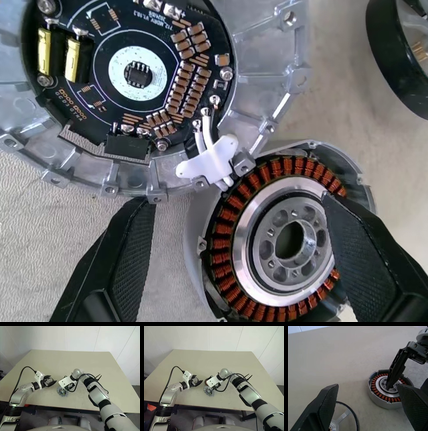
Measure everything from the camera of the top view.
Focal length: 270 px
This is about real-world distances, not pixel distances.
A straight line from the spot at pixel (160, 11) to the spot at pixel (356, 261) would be 92 mm long.
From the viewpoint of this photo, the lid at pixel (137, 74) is 82 mm away.
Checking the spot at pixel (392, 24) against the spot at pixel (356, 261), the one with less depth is the spot at pixel (356, 261).
